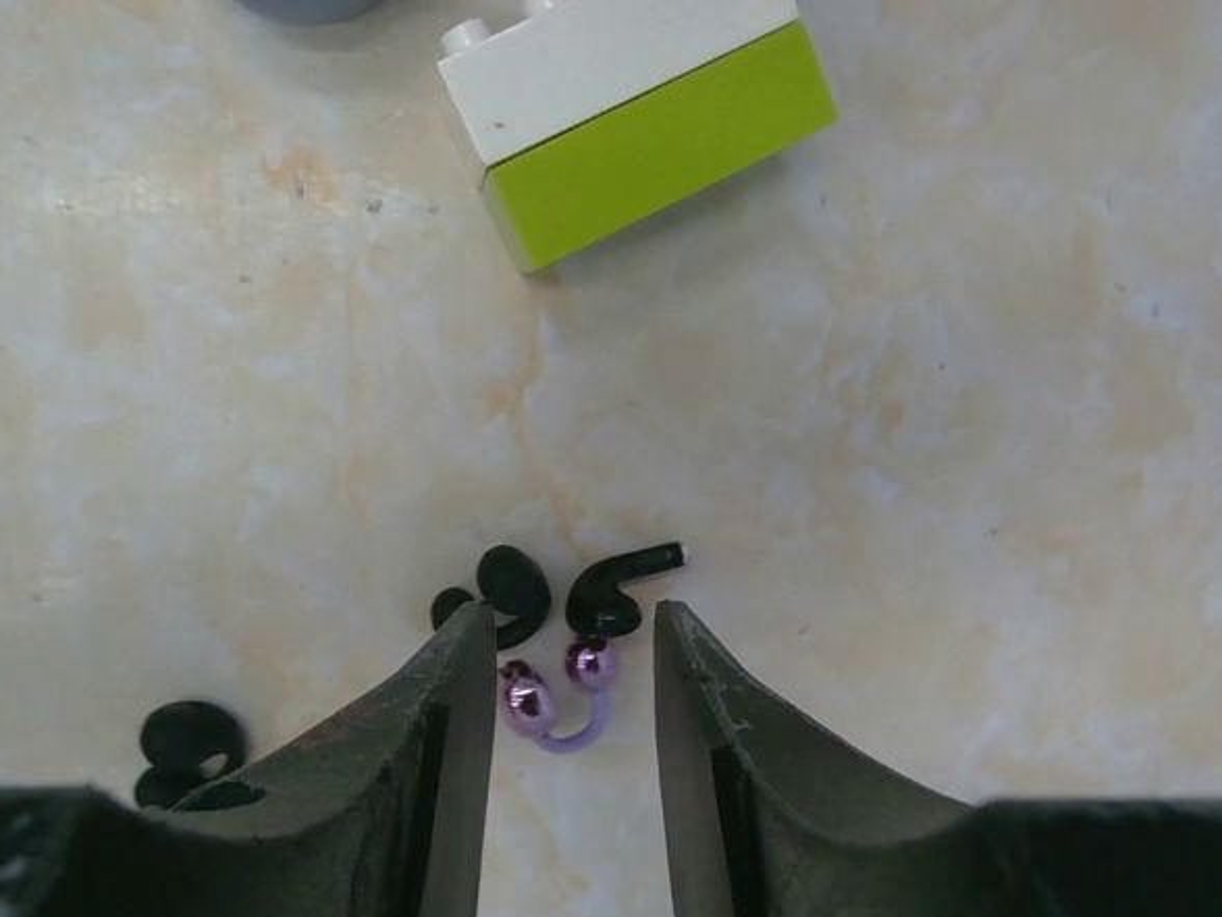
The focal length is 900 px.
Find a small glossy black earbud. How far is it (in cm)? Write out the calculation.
Position in the image: (601, 612)
Endpoints: (617, 555), (635, 628)
Apparent span = √((635 - 617)² + (628 - 555)²) = 75 px
True span ≈ 1.7 cm
Depth = focal length · true span / apparent span = 900 · 1.7 / 75 = 20.4 cm
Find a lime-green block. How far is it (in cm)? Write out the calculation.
Position in the image: (718, 119)
Endpoints: (499, 226), (820, 69)
Apparent span = √((820 - 499)² + (226 - 69)²) = 357 px
True span ≈ 6.6 cm
Depth = focal length · true span / apparent span = 900 · 6.6 / 357 = 16.6 cm
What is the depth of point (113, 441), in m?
0.187
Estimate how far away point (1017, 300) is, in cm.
21.3
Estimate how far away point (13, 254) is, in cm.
17.7
